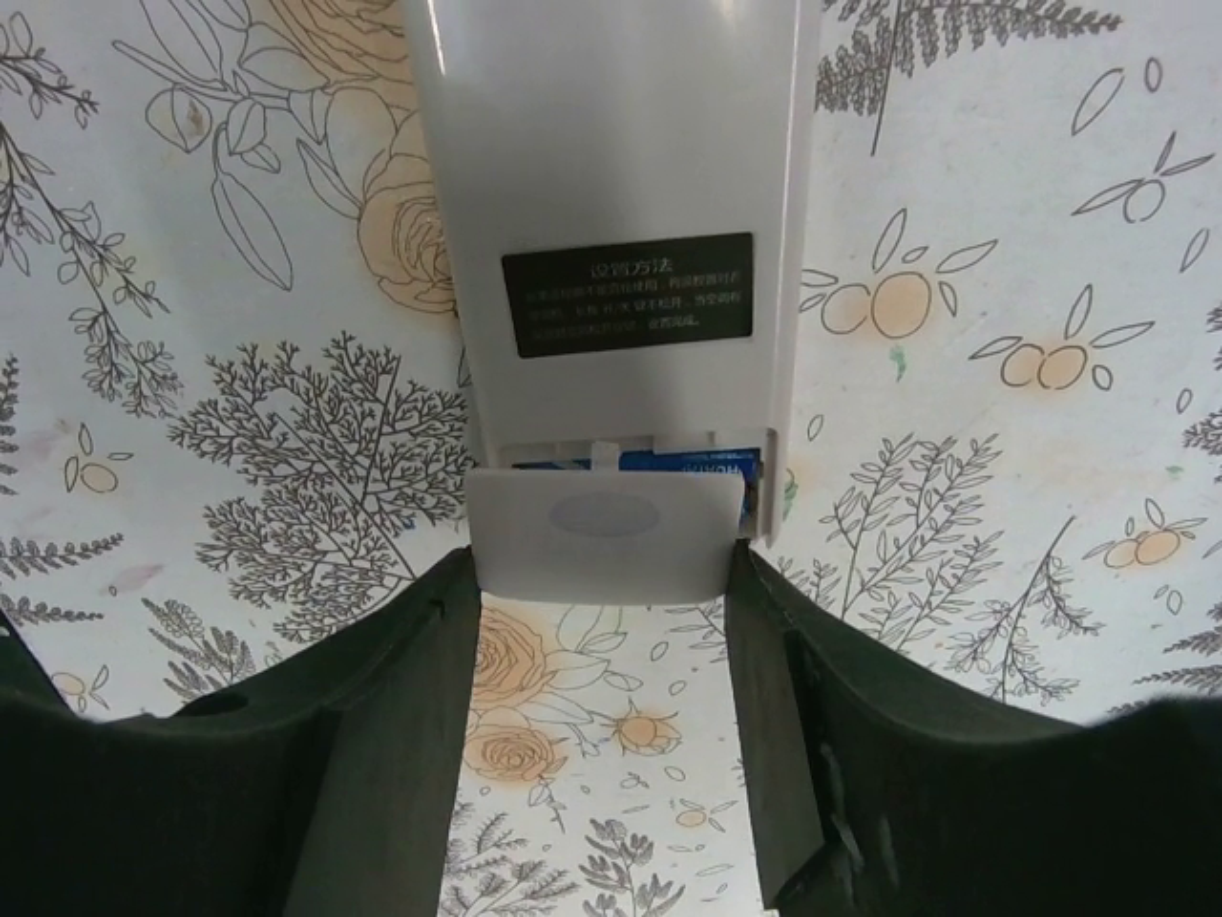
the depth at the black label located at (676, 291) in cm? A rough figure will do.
11 cm
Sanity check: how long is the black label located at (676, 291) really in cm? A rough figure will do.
4 cm
